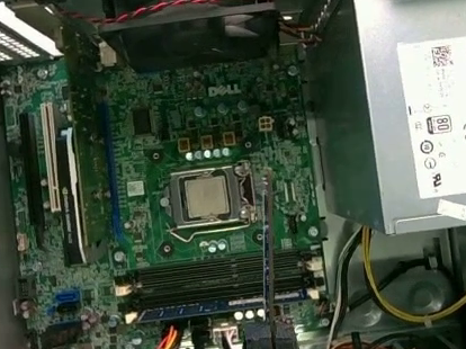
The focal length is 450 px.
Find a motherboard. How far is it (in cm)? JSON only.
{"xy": [145, 175], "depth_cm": 36.0}
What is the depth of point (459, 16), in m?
0.225
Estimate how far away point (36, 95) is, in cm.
36.2
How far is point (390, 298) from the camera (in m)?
0.367
